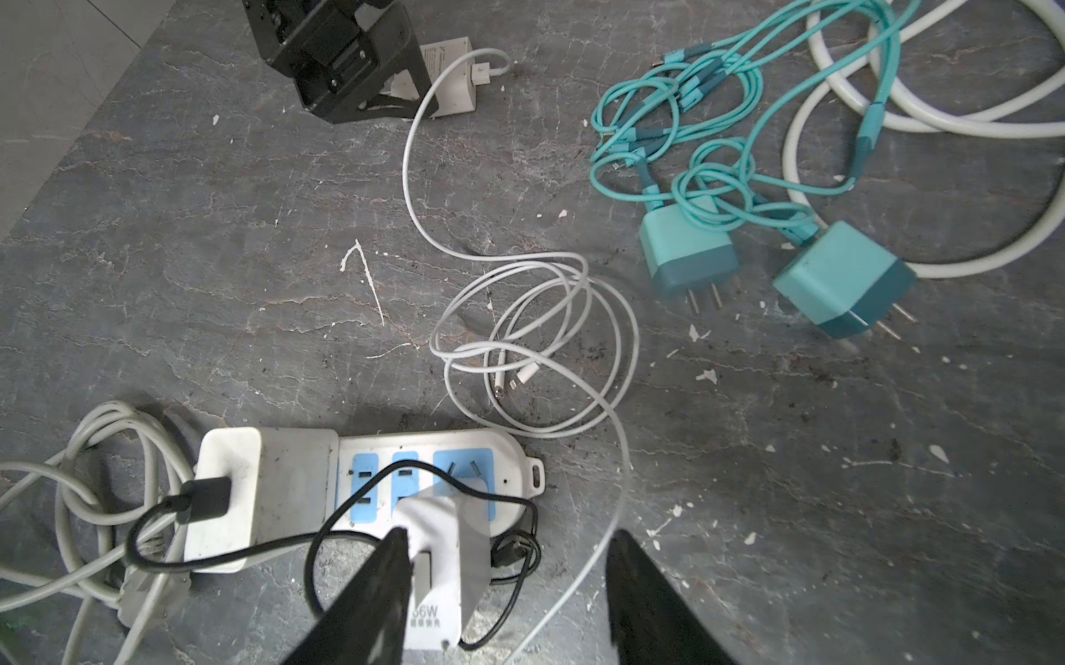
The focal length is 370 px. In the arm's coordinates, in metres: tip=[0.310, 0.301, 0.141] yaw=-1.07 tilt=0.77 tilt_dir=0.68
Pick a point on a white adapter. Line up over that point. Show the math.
White adapter: pixel (439, 553)
Where the gripper would land: (544, 491)
Error right in the image ~ -0.036 m
Error up in the image ~ -0.014 m
Image right, in the arm's axes = (cos(yaw), sin(yaw)) = (cos(-1.07), sin(-1.07)) = (0.480, -0.877)
Image up, in the arm's axes = (-sin(yaw), cos(yaw)) = (0.877, 0.480)
Move = error right * image right + error up * image up = -0.036 * (0.480, -0.877) + (-0.014) * (0.877, 0.480) = (-0.030, 0.025) m
New position = tip + move = (0.310, 0.301) + (-0.030, 0.025) = (0.280, 0.326) m
Length of the move = sqrt((-0.030)**2 + 0.025**2) = 0.039 m
Lined up before moving (within 0.02 m)? 0.039 >= 0.02, so no
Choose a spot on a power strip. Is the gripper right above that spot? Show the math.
Power strip: pixel (300, 466)
Where the gripper would land: (544, 491)
Error right in the image ~ -0.116 m
Error up in the image ~ 0.015 m
Image right, in the arm's axes = (cos(yaw), sin(yaw)) = (cos(-1.07), sin(-1.07)) = (0.480, -0.877)
Image up, in the arm's axes = (-sin(yaw), cos(yaw)) = (0.877, 0.480)
Move = error right * image right + error up * image up = -0.116 * (0.480, -0.877) + 0.015 * (0.877, 0.480) = (-0.043, 0.109) m
New position = tip + move = (0.310, 0.301) + (-0.043, 0.109) = (0.267, 0.410) m
Length of the move = sqrt((-0.043)**2 + 0.109**2) = 0.117 m
Lined up (within 0.02 m)? 0.117 >= 0.02, so no
